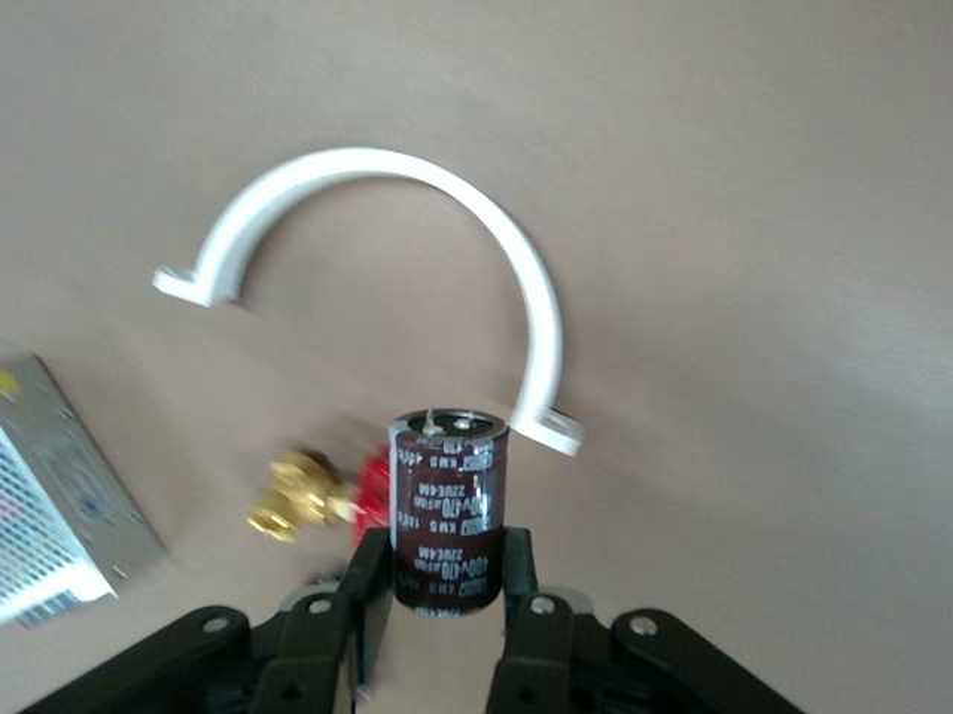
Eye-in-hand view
What's the grasp width for the dark brown capacitor seen at <447, 513>, in centimetres? Roughly is fine. Format: JSON
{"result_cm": 3}
How long is the dark brown capacitor seen at <447, 513> please, in centimetres? Roughly is fine. Format: JSON
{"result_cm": 5}
Distance of the red-and-gold connector seen at <320, 491> from the lens, in centimetres? Roughly is fine. Format: JSON
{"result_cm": 26}
Of the dark brown capacitor seen at <447, 513> and the white curved clamp seen at <408, 167>, which lies nearer to the camera? Format: JSON
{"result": "dark brown capacitor"}
